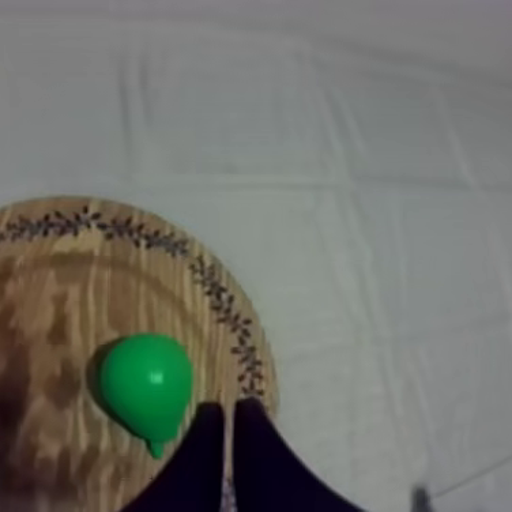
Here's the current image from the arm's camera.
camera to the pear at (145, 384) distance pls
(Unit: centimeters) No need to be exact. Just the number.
39
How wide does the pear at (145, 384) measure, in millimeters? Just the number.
83
